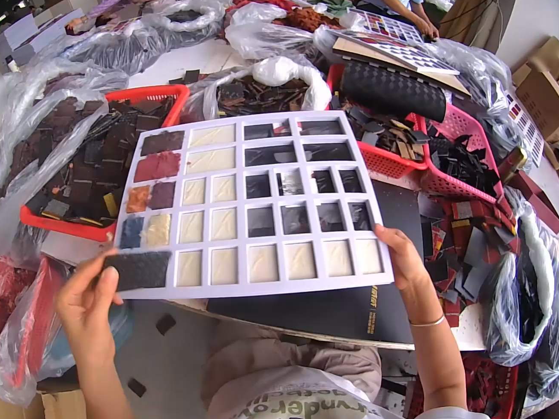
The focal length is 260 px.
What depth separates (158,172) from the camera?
1.381 feet

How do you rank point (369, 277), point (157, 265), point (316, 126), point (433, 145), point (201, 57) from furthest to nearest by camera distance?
point (201, 57) → point (433, 145) → point (316, 126) → point (369, 277) → point (157, 265)

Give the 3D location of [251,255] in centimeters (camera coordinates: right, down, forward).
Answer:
(-3.7, 6.2, 34.8)

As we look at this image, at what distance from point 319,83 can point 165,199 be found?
458mm

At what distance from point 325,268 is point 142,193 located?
315 millimetres

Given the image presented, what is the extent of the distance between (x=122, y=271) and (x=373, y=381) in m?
0.58

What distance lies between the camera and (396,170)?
61.7 cm

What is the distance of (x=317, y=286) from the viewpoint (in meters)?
0.33

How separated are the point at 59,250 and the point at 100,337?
488 millimetres

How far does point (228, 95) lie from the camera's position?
0.61 meters

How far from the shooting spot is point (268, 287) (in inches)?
12.75

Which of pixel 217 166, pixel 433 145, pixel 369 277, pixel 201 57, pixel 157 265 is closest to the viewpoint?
pixel 157 265

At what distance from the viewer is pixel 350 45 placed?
0.72m

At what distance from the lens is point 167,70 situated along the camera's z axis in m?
0.88

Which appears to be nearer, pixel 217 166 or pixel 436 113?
pixel 217 166

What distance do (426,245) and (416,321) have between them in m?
0.22

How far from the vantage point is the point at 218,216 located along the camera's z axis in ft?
1.24

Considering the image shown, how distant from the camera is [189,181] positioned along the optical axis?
413mm

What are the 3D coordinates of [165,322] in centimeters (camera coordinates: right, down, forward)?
(-52.8, 53.6, 107.2)

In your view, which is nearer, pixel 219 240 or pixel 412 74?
pixel 219 240

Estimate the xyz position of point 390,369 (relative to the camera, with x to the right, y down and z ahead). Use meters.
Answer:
(0.572, 0.749, 1.021)

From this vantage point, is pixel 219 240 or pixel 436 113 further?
pixel 436 113

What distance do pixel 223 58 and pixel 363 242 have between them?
920mm
